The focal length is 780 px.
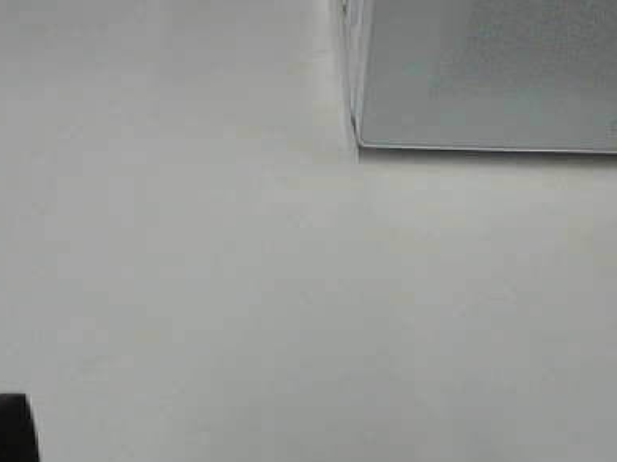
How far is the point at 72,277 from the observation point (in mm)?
460

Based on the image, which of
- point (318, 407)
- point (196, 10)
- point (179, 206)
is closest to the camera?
point (318, 407)

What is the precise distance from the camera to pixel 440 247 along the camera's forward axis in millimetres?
469

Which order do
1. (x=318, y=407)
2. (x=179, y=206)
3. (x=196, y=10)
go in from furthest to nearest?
(x=196, y=10) → (x=179, y=206) → (x=318, y=407)

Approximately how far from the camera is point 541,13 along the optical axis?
437mm

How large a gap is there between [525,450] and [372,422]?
3.02 inches

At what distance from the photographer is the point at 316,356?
16.60 inches

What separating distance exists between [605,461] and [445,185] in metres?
0.204

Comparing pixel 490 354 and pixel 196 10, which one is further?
pixel 196 10

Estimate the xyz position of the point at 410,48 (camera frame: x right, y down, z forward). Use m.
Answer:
(0.059, -0.105, 0.453)

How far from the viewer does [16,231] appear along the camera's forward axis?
0.484m

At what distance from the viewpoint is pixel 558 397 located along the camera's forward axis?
0.396m

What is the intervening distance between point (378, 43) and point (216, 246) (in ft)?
0.501

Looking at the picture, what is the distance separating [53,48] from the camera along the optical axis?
616mm

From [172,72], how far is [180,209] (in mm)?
145

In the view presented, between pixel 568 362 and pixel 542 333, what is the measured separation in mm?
21

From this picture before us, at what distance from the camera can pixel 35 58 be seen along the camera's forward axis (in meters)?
0.606

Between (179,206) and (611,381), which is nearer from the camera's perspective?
(611,381)

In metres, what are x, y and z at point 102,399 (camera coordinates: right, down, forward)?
(-0.103, 0.085, 0.404)

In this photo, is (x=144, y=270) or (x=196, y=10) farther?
(x=196, y=10)

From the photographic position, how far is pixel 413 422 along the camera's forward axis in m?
0.393

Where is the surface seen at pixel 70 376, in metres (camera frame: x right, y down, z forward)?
(-0.121, 0.075, 0.414)

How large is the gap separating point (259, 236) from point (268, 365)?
0.309 ft
